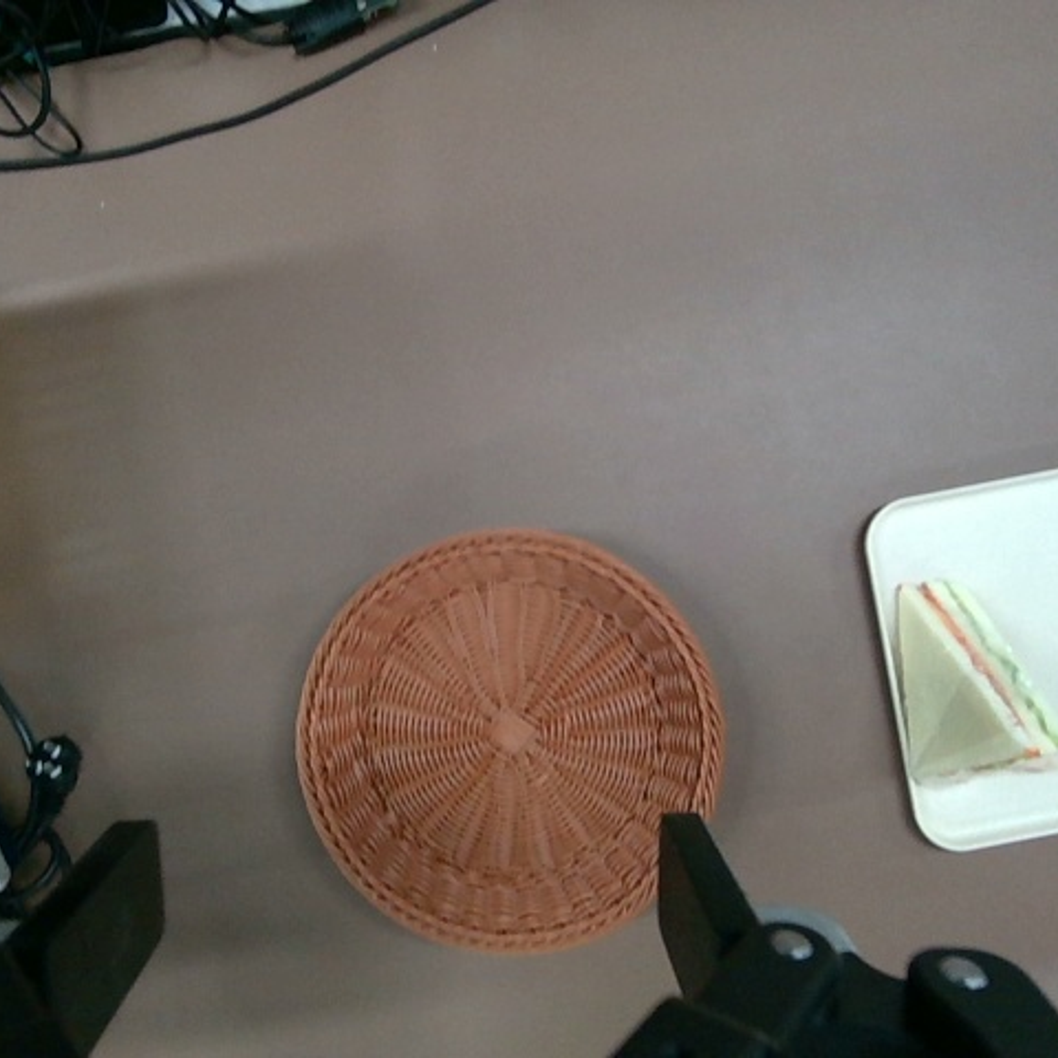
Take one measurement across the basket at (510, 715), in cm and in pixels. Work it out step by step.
Real size ≈ 29.2 cm
Edge pixels: (390, 916), (623, 562)
Size in the image = √((623 − 390)² + (916 − 562)²) = 424 px
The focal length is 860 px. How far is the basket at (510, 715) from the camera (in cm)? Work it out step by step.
Distance = focal length × real size / size in the image = 860 × 29.2 / 424 = 59.2 cm
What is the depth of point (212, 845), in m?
0.646
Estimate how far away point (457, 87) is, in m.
0.644
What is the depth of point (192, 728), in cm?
64.6
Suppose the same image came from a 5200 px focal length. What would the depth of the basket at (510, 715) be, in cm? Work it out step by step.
Distance = focal length × real size / size in the image = 5200 × 29.2 / 424 = 358.1 cm
